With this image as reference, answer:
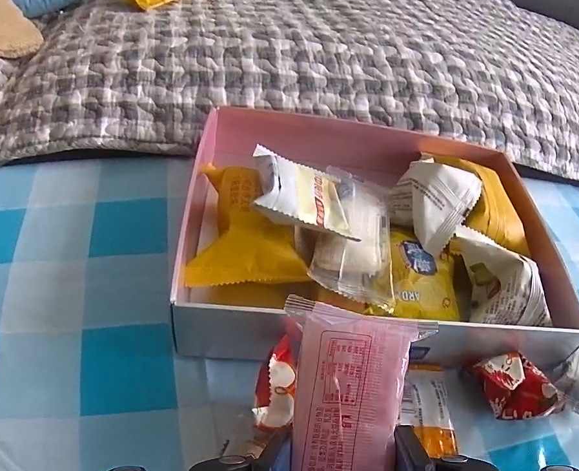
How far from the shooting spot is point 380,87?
1.444 ft

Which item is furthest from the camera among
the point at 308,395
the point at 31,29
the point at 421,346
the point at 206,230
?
the point at 31,29

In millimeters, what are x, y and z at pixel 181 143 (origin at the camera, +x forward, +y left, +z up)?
(399, 92, 79)

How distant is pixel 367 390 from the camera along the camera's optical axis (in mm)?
137

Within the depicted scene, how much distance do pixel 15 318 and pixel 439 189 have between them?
29.7cm

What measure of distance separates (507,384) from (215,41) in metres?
0.385

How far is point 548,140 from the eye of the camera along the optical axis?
46.9 centimetres

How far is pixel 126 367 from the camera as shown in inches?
10.28

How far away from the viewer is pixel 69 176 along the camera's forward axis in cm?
37.0

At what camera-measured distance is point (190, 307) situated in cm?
23.6

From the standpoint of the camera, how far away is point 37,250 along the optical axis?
0.311 meters

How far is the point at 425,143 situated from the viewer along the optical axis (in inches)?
15.82

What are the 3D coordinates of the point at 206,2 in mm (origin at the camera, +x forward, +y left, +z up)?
(551, 108, 294)

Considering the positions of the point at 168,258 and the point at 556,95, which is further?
the point at 556,95

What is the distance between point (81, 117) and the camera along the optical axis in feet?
1.238

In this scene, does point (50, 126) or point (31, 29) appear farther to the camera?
point (31, 29)

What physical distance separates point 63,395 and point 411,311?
0.210 m

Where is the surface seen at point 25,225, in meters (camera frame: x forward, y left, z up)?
(0.326, 0.199, 0.016)

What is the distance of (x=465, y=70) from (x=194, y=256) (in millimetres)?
348

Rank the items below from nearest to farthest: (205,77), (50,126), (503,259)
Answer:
(503,259), (50,126), (205,77)

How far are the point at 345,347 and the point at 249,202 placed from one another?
6.55 inches

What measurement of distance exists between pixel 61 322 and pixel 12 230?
0.100m

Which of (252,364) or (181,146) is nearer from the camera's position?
(252,364)
